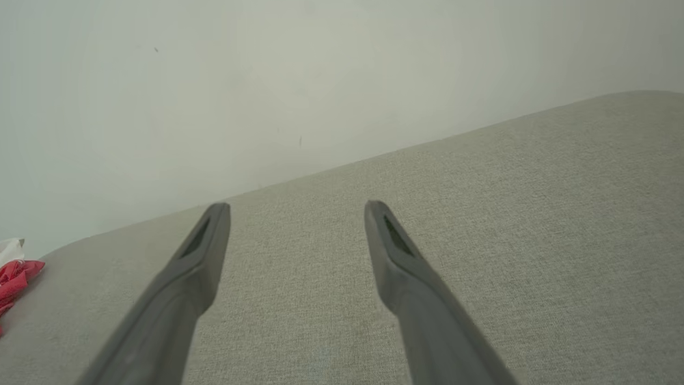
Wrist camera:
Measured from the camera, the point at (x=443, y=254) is 10.8 in away.
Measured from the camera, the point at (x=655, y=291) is 8.2 in away.
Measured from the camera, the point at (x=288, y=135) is 24.8 in away.
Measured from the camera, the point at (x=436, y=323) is 2.9 in away.
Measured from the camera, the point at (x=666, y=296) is 8.1 in away.
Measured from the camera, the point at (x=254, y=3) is 20.4 in away.
